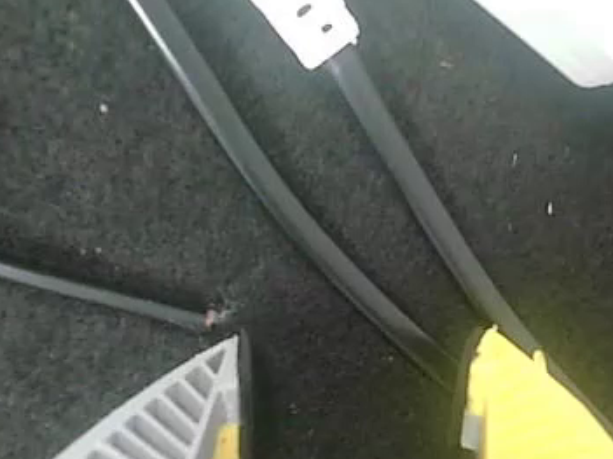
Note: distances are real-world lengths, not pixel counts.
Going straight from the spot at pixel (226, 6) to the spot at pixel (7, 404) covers 0.07 meters.
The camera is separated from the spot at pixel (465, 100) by 0.12 meters.
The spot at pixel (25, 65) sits 0.11 meters from the camera.
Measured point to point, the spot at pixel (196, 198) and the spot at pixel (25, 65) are 0.03 meters apart.
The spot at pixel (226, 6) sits 0.11 meters from the camera.
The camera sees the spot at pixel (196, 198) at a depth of 0.12 meters.
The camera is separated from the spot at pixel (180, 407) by 0.11 meters.
